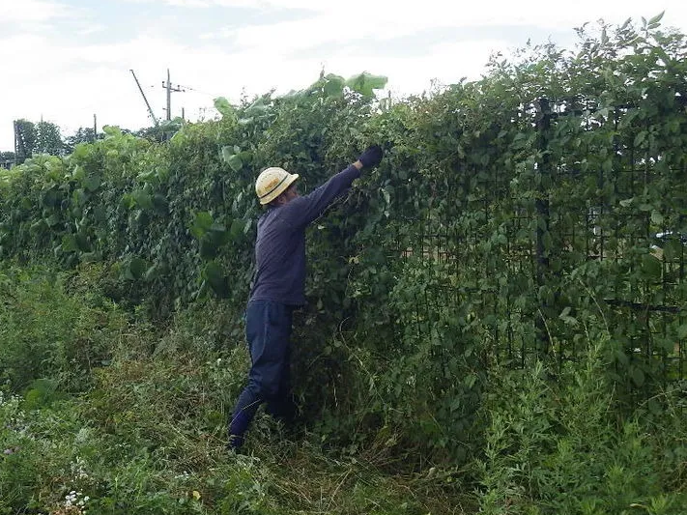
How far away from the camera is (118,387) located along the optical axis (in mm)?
5663

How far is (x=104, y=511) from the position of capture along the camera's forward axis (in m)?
3.77

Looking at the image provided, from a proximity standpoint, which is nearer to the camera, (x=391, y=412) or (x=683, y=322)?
(x=683, y=322)

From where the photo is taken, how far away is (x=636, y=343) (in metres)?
3.79

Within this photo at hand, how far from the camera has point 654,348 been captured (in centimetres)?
373

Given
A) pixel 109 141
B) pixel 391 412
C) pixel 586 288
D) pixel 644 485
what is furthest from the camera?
pixel 109 141

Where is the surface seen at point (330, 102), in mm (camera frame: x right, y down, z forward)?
(-86, -1040, 5569)

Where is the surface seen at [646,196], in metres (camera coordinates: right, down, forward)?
(1.25, -0.25, 3.58)

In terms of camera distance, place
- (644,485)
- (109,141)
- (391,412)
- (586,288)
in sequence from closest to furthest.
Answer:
(644,485)
(586,288)
(391,412)
(109,141)

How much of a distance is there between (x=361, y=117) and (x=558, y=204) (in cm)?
162

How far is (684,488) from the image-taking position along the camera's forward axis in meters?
3.36

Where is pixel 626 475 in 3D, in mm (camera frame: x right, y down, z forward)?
(1015, 787, 3115)

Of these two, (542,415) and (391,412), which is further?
(391,412)

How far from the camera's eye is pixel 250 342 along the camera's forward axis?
5281 millimetres

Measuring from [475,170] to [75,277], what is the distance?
544 cm

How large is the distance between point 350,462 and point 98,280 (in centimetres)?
443

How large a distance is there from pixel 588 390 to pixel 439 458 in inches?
51.8

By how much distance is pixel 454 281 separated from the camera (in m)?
4.54

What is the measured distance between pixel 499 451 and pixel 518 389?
0.34m

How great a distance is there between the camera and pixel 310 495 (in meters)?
4.33

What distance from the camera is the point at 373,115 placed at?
5048 millimetres

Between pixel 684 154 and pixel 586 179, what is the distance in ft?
1.50

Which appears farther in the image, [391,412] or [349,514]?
[391,412]
